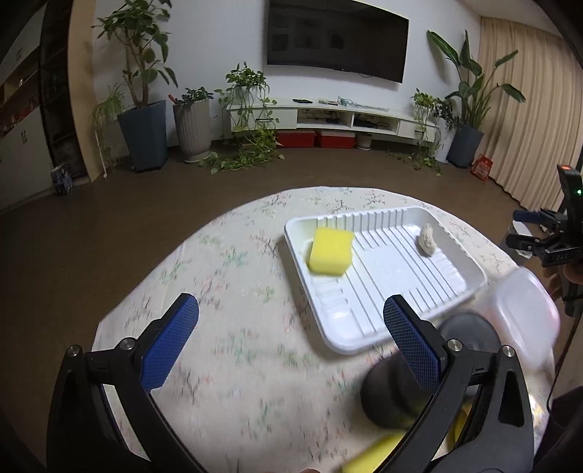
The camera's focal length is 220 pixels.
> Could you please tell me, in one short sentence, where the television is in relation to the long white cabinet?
The television is on the wall above the long white cabinet.
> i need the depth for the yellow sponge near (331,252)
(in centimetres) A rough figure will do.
28
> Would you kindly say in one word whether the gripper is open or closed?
Open
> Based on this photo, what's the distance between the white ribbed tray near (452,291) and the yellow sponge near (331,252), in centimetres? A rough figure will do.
20
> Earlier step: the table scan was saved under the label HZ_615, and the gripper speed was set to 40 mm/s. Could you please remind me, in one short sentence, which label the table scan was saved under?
The table scan was saved under the label HZ_615.
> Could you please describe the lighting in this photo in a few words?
Bright, even indoor lighting
